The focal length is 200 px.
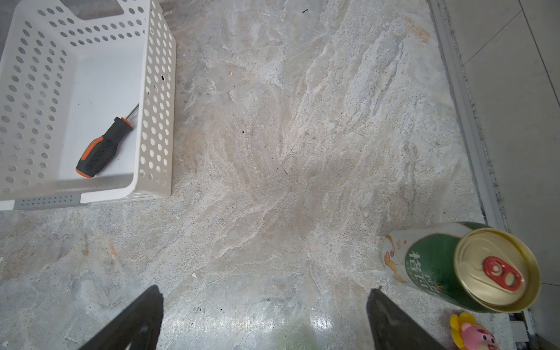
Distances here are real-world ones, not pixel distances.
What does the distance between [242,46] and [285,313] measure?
0.393 m

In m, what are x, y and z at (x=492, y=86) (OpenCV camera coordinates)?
(0.330, -0.137, 0.294)

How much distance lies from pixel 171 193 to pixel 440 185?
0.381 meters

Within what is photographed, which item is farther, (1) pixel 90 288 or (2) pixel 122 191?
(1) pixel 90 288

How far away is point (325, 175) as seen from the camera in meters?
0.281

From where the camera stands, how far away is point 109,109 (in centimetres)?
33.2

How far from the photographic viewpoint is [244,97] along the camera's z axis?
1.042 feet

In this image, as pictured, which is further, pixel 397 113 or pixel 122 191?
pixel 397 113

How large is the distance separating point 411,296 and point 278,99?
311mm

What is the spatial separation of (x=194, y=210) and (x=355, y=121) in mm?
268

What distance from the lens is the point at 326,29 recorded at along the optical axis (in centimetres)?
33.1

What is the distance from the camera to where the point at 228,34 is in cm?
34.6

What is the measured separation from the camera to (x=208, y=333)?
9.90 inches

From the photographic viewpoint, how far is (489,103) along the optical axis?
29.6 centimetres

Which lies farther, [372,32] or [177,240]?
[372,32]

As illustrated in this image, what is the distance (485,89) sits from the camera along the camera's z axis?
0.302 meters

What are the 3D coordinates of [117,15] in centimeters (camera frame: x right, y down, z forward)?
(-24.6, -25.2, 31.4)

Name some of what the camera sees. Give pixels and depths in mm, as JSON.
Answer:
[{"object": "small pink toy", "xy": [472, 333], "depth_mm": 213}, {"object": "green drink can", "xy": [448, 266], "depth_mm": 143}, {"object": "bin", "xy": [156, 106], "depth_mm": 271}, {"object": "screwdriver", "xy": [103, 148], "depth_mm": 300}]
